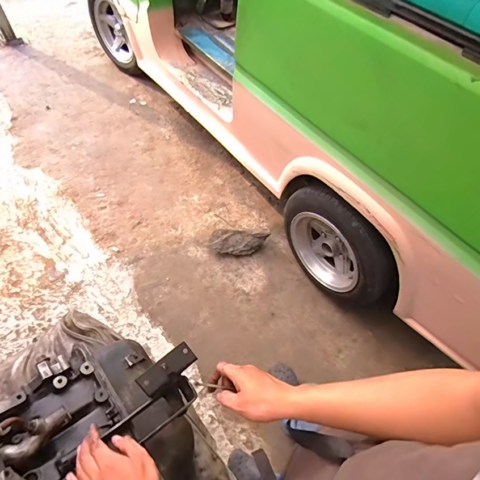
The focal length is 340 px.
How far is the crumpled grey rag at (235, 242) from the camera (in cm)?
158.8
